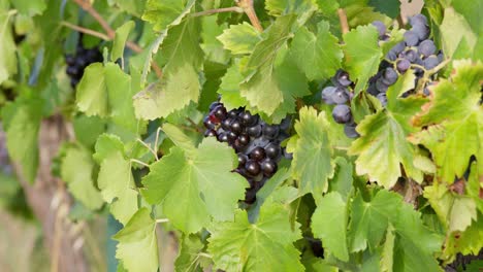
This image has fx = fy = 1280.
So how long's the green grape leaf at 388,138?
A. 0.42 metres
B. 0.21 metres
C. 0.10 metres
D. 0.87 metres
C
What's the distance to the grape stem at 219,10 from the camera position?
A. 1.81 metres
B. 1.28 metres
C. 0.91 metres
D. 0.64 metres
B
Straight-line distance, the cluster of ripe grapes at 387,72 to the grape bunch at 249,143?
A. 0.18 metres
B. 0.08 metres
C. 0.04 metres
A
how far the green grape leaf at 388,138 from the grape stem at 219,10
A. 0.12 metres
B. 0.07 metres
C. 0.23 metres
C
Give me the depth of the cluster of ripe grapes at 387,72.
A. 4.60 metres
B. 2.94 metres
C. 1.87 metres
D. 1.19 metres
D
